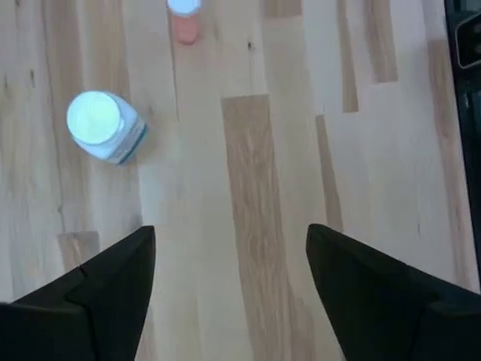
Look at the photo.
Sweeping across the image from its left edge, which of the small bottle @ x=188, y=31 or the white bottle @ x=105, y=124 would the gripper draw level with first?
the white bottle
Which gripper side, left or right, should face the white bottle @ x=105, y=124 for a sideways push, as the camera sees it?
left
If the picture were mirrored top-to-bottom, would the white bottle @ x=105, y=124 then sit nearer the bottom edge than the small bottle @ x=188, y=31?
no
